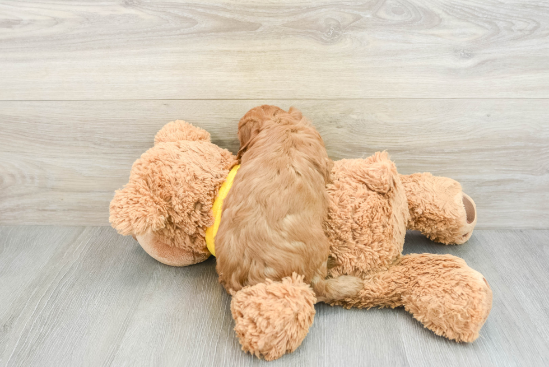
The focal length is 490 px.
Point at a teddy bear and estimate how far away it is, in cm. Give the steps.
Pixel: (350, 230)
Edge pixels: (115, 193), (487, 283)
Size in pixels = sqrt((487 - 115)^2 + (283 - 193)^2) = 383 px
Physical size ≈ 55.7 cm
Depth = focal length * physical size / size in pixels = 490 * 55.7 / 383 = 71.3 cm
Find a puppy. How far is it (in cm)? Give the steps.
Pixel: (279, 207)
Edge pixels: (274, 106), (280, 278)
Size in pixels = sqrt((280 - 274)^2 + (278 - 106)^2) = 172 px
Physical size ≈ 23.6 cm
Depth = focal length * physical size / size in pixels = 490 * 23.6 / 172 = 67.2 cm
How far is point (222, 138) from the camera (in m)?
0.85
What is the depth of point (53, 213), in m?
0.94
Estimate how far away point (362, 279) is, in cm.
71.7
